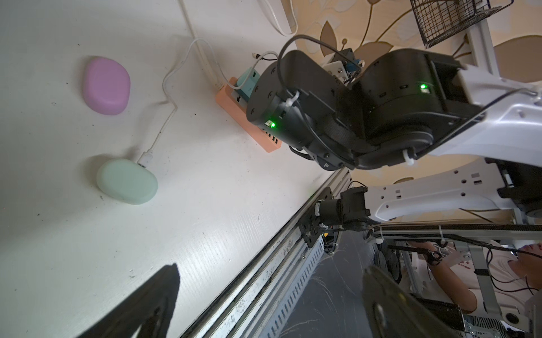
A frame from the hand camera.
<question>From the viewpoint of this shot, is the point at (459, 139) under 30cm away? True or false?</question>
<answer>true</answer>
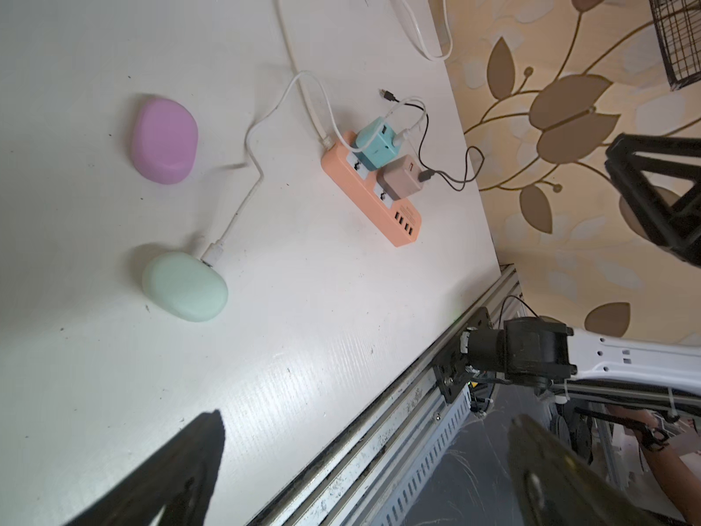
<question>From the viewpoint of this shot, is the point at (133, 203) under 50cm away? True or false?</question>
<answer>true</answer>
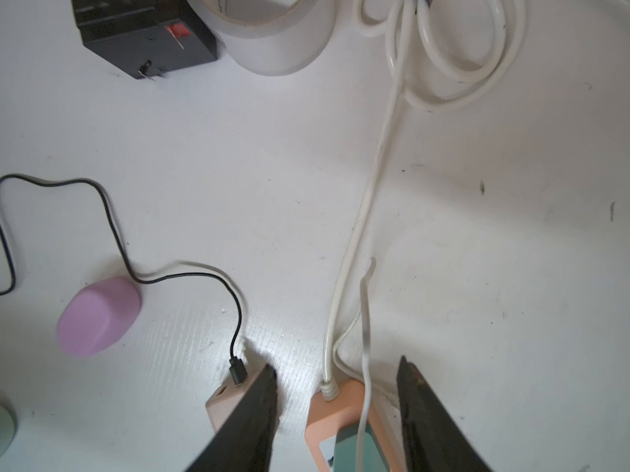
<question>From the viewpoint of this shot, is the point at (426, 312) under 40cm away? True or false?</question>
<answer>true</answer>
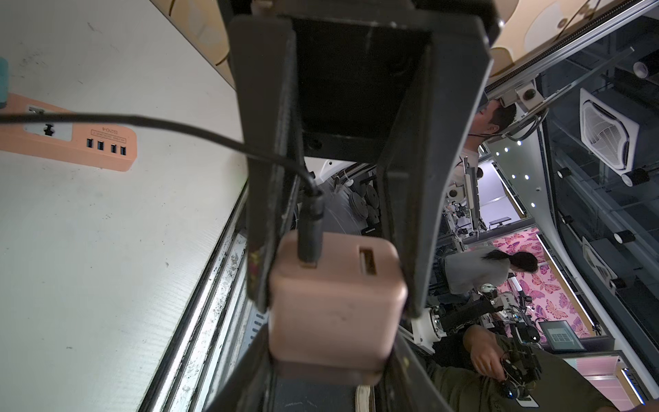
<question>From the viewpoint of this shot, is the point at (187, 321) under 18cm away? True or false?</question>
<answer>false</answer>
